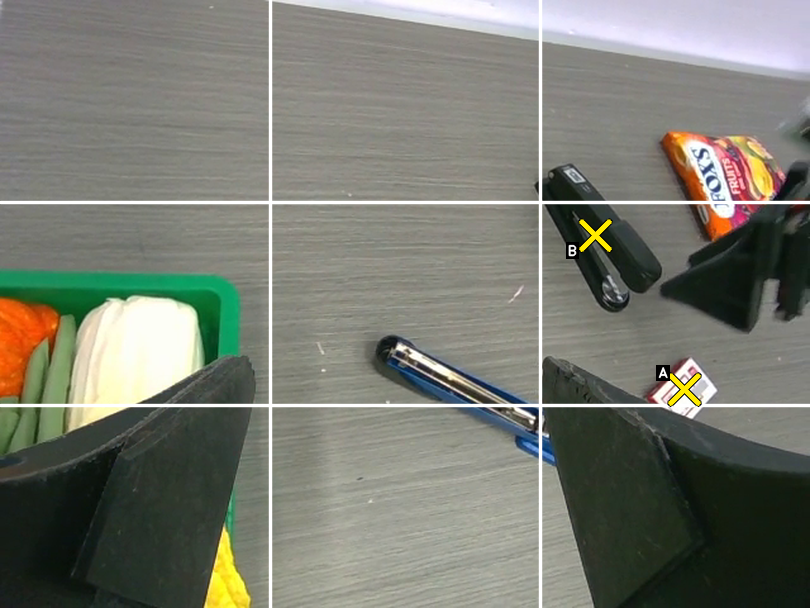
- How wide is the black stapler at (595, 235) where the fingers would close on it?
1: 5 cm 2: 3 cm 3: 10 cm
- 1
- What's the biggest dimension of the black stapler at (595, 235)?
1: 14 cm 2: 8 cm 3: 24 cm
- 1
